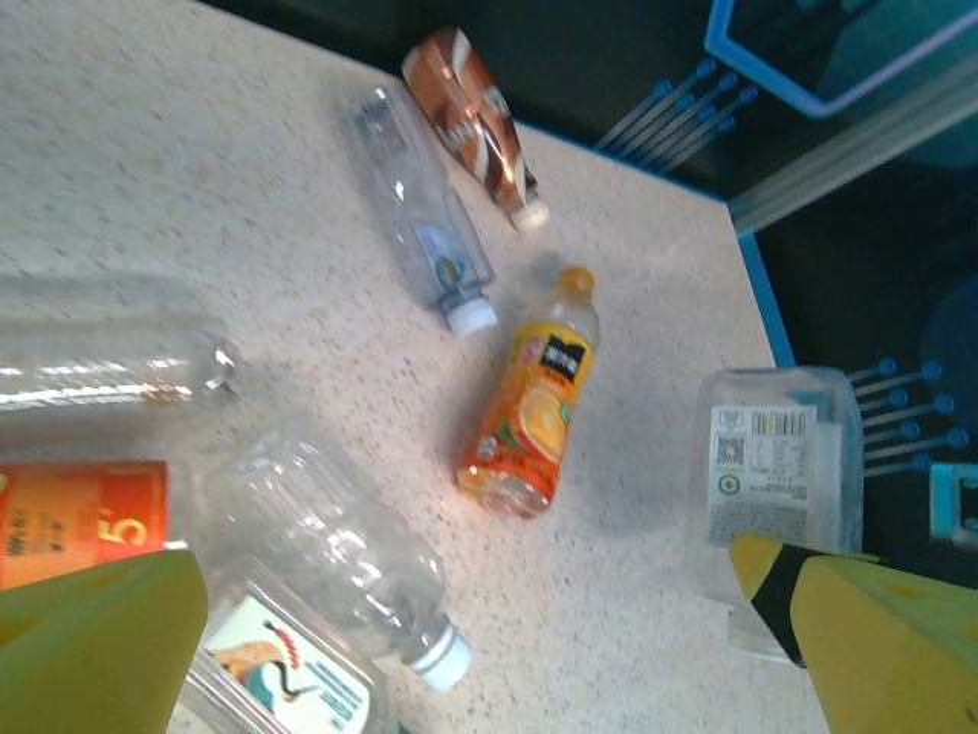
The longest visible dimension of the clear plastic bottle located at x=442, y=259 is 179 mm.
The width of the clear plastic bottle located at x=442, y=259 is 53 mm.
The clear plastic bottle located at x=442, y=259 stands 52 mm high.
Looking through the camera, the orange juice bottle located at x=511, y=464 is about 355 mm away.
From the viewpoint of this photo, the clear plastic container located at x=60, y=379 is 245 mm away.
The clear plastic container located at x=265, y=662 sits 244 mm from the camera.
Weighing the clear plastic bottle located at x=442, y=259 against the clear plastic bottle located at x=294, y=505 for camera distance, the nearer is the clear plastic bottle located at x=294, y=505.
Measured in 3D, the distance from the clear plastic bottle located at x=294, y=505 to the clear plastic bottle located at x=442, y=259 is 181 mm.
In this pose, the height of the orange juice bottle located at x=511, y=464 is 62 mm.
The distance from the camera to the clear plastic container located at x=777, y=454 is 336 mm.
